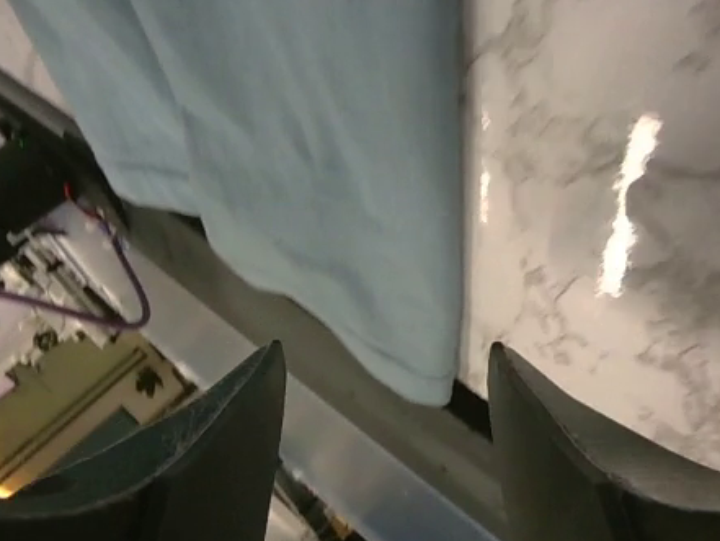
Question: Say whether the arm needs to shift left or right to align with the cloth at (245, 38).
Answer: Left

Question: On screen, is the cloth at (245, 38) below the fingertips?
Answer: No

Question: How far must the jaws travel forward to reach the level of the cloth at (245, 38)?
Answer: Approx. 3.6 inches

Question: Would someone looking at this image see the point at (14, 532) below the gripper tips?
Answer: Yes

